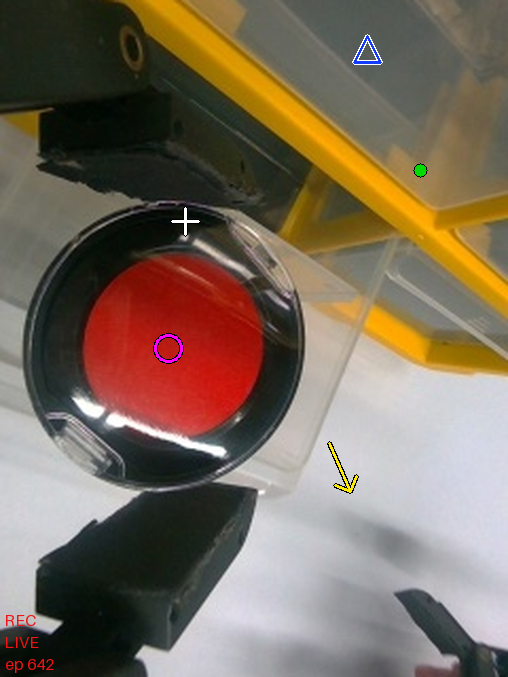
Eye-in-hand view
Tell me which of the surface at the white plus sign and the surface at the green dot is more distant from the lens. The surface at the green dot.
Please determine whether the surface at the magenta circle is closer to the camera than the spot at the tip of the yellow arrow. Yes.
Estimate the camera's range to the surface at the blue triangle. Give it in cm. Approx. 10.7 cm.
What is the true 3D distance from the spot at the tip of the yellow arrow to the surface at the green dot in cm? Approx. 22.9 cm.
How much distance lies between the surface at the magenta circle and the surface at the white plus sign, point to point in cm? Approx. 2.4 cm.
